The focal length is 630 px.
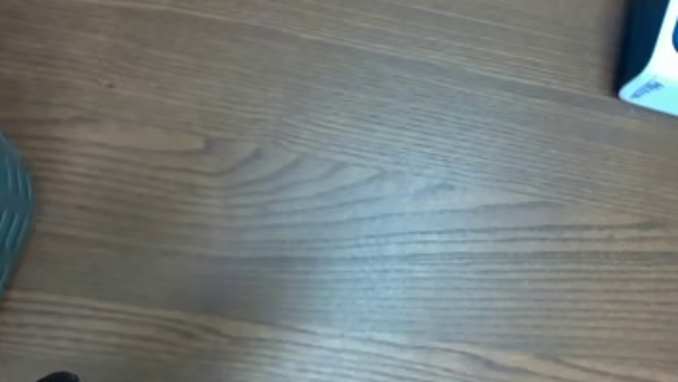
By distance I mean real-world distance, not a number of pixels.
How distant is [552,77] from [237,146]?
0.255 meters

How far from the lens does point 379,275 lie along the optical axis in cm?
46.1

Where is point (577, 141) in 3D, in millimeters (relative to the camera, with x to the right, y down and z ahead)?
(194, -41, 490)

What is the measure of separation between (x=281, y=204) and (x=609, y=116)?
277 millimetres

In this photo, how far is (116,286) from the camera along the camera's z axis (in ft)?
1.449

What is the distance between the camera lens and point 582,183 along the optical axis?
0.487 metres

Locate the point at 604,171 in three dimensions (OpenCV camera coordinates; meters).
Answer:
(0.217, -0.016, 0.490)

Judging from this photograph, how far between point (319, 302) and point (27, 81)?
0.252m

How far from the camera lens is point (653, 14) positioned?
0.455 metres

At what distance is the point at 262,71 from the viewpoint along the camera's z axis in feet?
1.534

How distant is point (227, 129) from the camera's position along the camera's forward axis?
1.512 ft

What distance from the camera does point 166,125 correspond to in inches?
17.97

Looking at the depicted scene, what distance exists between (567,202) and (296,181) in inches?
8.45

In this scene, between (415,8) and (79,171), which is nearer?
(79,171)

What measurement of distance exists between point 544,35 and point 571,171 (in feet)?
0.375

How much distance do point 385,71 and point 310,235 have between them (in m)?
0.137

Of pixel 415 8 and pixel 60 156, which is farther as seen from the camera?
pixel 415 8

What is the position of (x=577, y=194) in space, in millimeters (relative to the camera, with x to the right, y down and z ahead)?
(192, 3, 485)

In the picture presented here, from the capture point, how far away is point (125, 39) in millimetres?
460

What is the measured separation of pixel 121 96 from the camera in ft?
1.494
